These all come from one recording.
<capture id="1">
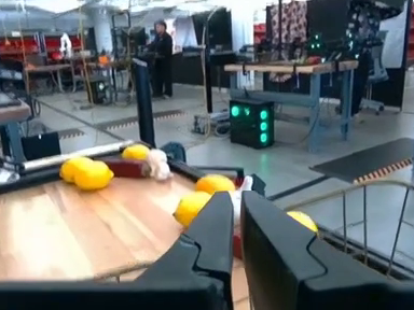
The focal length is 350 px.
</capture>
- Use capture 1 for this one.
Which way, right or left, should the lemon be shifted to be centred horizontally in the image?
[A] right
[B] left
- A
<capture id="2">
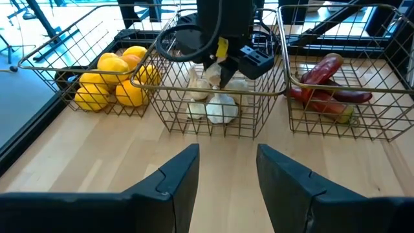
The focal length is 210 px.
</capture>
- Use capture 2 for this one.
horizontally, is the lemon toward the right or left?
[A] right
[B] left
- B
